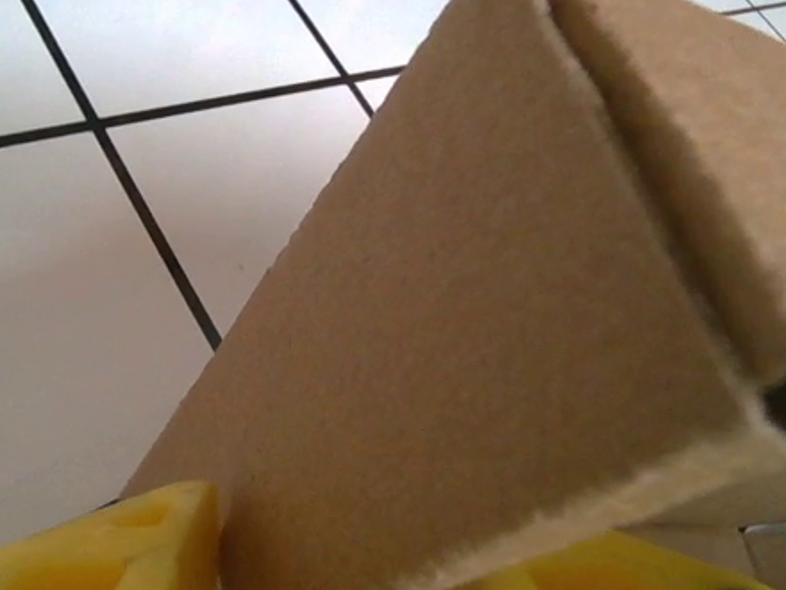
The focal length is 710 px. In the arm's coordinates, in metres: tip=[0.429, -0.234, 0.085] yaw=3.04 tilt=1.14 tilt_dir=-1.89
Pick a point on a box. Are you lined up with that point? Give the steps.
Box: at (581, 301)
Spot straight below the gripper: (328, 517)
Gap right in the picture ≈ -0.010 m (as if seen from straight overhead; perspective puts the point's pixel right of the landing spot)
Gap up in the picture ≈ -0.003 m
Picture right, in the arm's axes = (cos(yaw), sin(yaw)) = (cos(3.04), sin(3.04)) = (-0.995, 0.101)
Picture up, in the arm's axes = (-sin(yaw), cos(yaw)) = (-0.101, -0.995)
Move = gap right * picture right + gap up * picture up = -0.010 * (-0.995, 0.101) + (-0.003) * (-0.101, -0.995) = (0.010, 0.002) m
Target = tip + move = (0.429, -0.234) + (0.010, 0.002) = (0.439, -0.232) m
Distance to move = sqrt(0.010^2 + 0.002^2) = 0.010 m
Lined up (within 0.02 m)? 0.010 < 0.02, so yes
